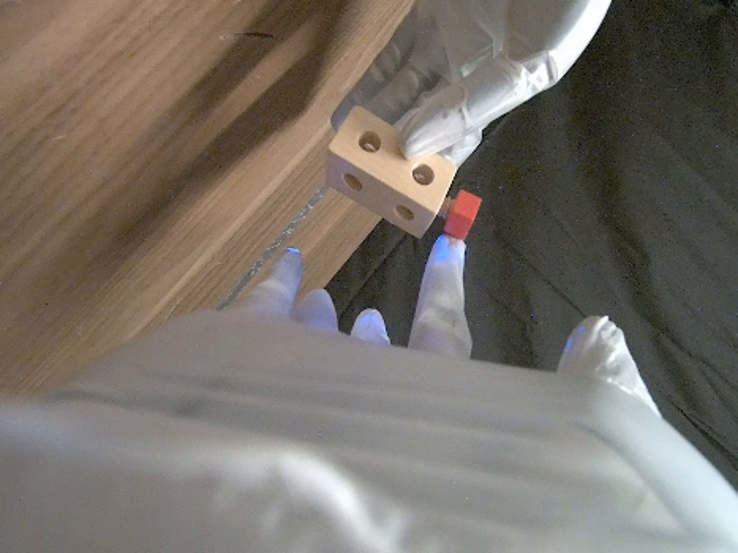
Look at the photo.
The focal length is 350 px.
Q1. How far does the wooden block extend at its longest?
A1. 0.062 m

